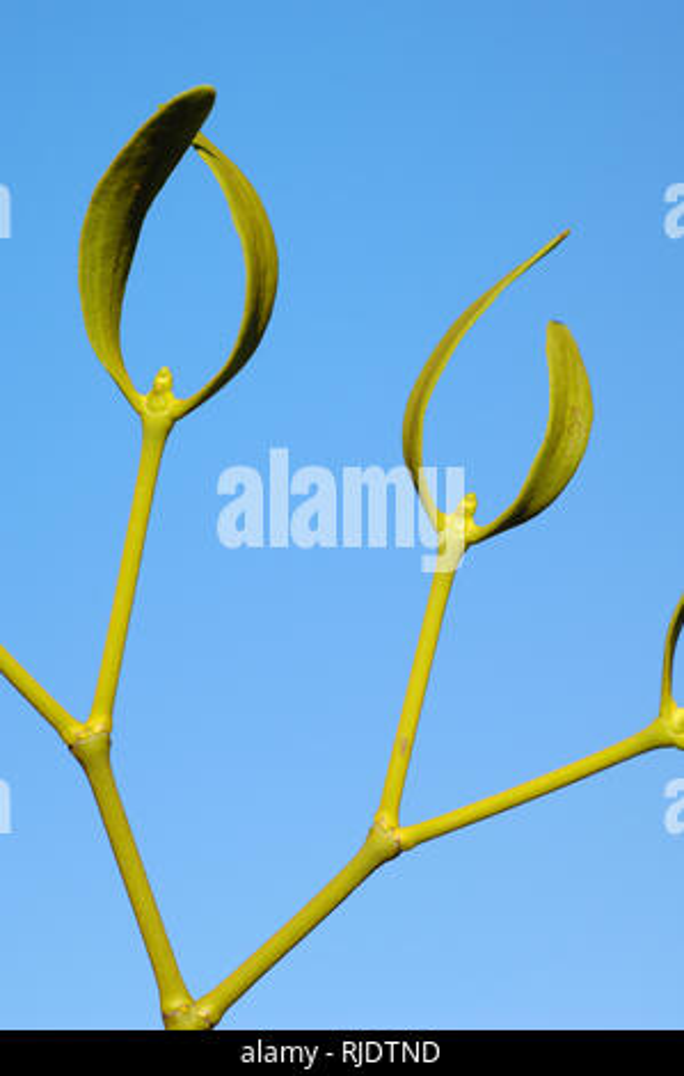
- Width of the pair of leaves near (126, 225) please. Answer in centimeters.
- 2.5cm
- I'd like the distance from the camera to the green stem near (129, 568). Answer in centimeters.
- 28.1cm
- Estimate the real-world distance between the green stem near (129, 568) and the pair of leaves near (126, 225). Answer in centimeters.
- 4.5cm
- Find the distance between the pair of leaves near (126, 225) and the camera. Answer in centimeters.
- 28.4cm
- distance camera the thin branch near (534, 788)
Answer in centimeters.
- 27.9cm
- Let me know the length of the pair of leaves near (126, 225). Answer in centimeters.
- 4.1cm
